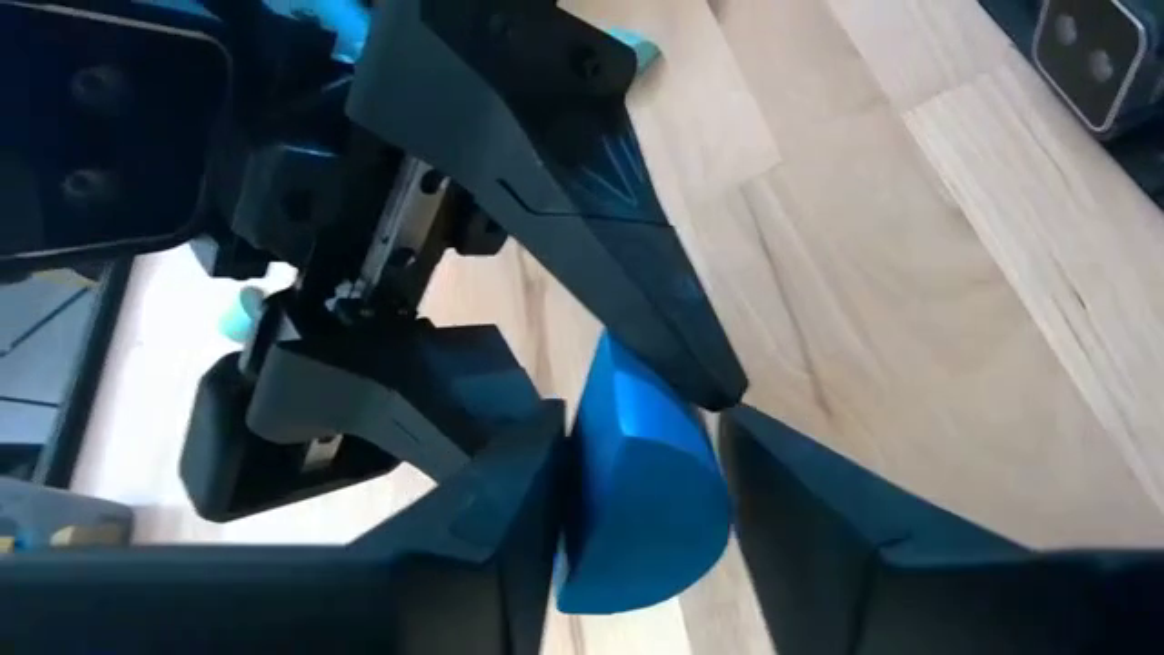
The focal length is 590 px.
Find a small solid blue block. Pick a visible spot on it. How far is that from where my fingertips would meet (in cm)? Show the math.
Where the fingertips would meet: at (641, 436), depth ≈ 11.0 cm
Small solid blue block: at (648, 524), depth ≈ 7.7 cm
Forward = object depth − fingertip depth = 7.7 − 11.0 = -3.3 cm
Right of the fingertips ≈ -0.2 cm
Down from the fingertips ≈ 0.6 cm
Total distance = √(forward² + right² + down²) = √((-3.3)² + (-0.2)² + 0.6²) = 3.4 cm
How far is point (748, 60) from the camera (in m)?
0.29
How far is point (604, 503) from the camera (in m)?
0.08
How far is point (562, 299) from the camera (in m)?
0.29
